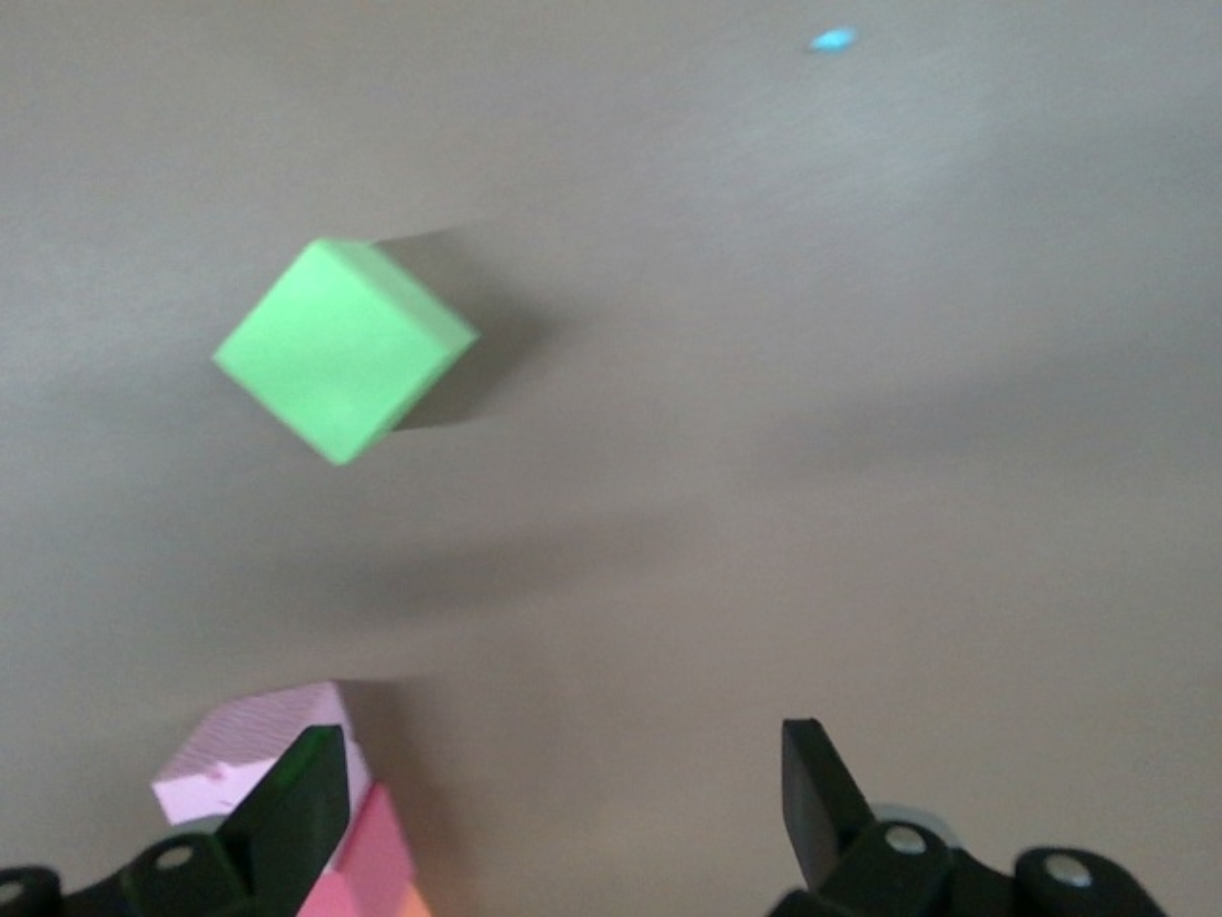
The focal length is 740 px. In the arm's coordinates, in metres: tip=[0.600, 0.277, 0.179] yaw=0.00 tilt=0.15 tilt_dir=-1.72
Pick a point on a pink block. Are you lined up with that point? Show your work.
Pink block: at (371, 879)
Going straight down, the gripper lands at: (597, 486)
Error right in the image ≈ -0.108 m
Error up in the image ≈ -0.182 m
Image right, in the arm's axes = (cos(yaw), sin(yaw)) = (cos(0.00), sin(0.00)) = (1.000, 0.000)
Image up, in the arm's axes = (-sin(yaw), cos(yaw)) = (0.000, 1.000)
Move = error right × image right + error up × image up = -0.108 × (1.000, 0.000) + (-0.182) × (0.000, 1.000) = (-0.108, -0.182) m
New position = tip + move = (0.600, 0.277) + (-0.108, -0.182) = (0.492, 0.095) m
Distance to move = √((-0.108)² + (-0.182)²) = 0.212 m
Lined up (within 0.02 m)? 0.212 ≥ 0.02, so no
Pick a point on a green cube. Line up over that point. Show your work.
Green cube: at (346, 342)
Going straight down, the gripper lands at: (597, 486)
Error right in the image ≈ -0.085 m
Error up in the image ≈ 0.073 m
Image right, in the arm's axes = (cos(yaw), sin(yaw)) = (cos(0.00), sin(0.00)) = (1.000, 0.000)
Image up, in the arm's axes = (-sin(yaw), cos(yaw)) = (0.000, 1.000)
Move = error right × image right + error up × image up = -0.085 × (1.000, 0.000) + 0.073 × (0.000, 1.000) = (-0.085, 0.073) m
New position = tip + move = (0.600, 0.277) + (-0.085, 0.073) = (0.515, 0.350) m
Distance to move = √((-0.085)² + 0.073²) = 0.112 m
Already lined up (within 0.02 m)? 0.112 ≥ 0.02, so no
